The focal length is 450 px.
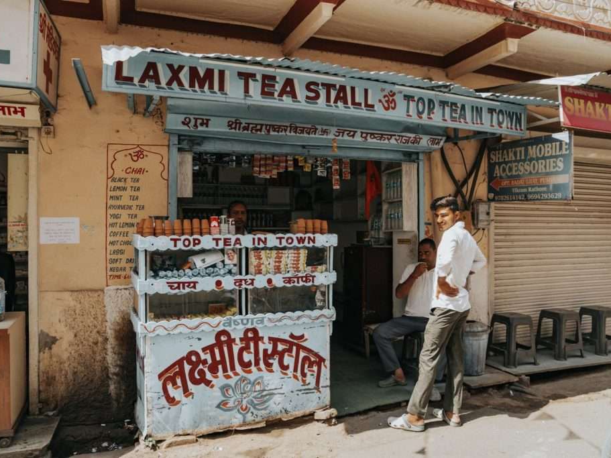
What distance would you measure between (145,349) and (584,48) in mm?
6216

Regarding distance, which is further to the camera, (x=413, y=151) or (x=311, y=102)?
(x=413, y=151)

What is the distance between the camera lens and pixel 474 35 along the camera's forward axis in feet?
17.6

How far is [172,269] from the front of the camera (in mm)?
3776

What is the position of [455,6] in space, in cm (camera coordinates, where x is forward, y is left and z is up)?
(474, -156, 232)

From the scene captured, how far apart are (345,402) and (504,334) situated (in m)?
2.98

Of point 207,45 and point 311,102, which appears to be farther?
point 207,45

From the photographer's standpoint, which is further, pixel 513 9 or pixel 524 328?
pixel 524 328

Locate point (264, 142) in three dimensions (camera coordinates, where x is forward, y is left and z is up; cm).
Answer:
(472, 43, 91)

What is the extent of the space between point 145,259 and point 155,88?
1354 millimetres

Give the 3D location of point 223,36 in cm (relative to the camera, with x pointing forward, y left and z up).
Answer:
(478, 87, 205)

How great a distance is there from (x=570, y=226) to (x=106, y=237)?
6.46 m

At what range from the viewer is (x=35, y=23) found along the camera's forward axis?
11.1 ft

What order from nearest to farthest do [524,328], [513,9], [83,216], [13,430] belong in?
[13,430] → [83,216] → [513,9] → [524,328]

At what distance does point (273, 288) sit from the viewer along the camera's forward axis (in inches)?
160

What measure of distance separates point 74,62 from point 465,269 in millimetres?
3530

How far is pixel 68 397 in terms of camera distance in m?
4.16

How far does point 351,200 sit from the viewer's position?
7.76 metres

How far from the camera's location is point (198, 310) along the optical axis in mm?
3898

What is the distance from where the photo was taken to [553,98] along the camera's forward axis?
5.61 m

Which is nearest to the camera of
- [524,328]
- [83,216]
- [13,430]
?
[13,430]

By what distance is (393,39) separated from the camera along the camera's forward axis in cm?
545

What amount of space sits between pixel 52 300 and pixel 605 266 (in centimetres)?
775
